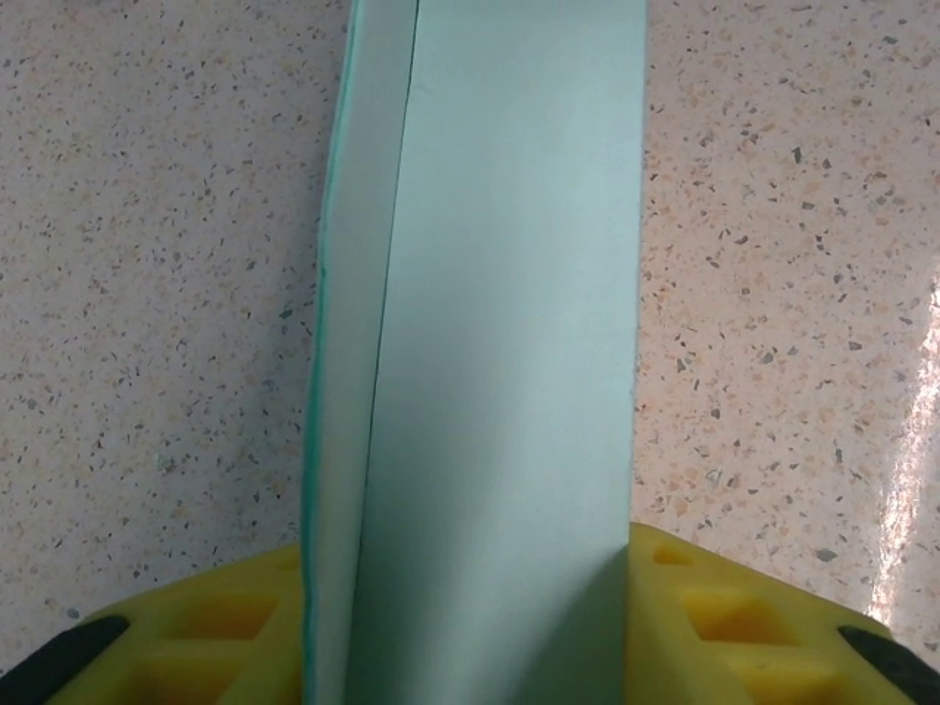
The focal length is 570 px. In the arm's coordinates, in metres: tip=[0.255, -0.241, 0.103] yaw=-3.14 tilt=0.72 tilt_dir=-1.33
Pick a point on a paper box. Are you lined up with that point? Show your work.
Paper box: at (500, 294)
Spot straight below the gripper: (477, 561)
Error right in the picture ≈ 0.007 m
Error up in the picture ≈ 0.040 m
Picture right, in the arm's axes = (cos(yaw), sin(yaw)) = (cos(-3.14), sin(-3.14)) = (-1.000, -0.002)
Picture up, in the arm's axes = (-sin(yaw), cos(yaw)) = (0.002, -1.000)
Move = error right × picture right + error up × picture up = 0.007 × (-1.000, -0.002) + 0.040 × (0.002, -1.000) = (-0.007, -0.040) m
New position = tip + move = (0.255, -0.241) + (-0.007, -0.040) = (0.248, -0.281) m
Length of the move = √((-0.007)² + (-0.040)²) = 0.041 m
Lined up (within 0.02 m)? 0.041 ≥ 0.02, so no
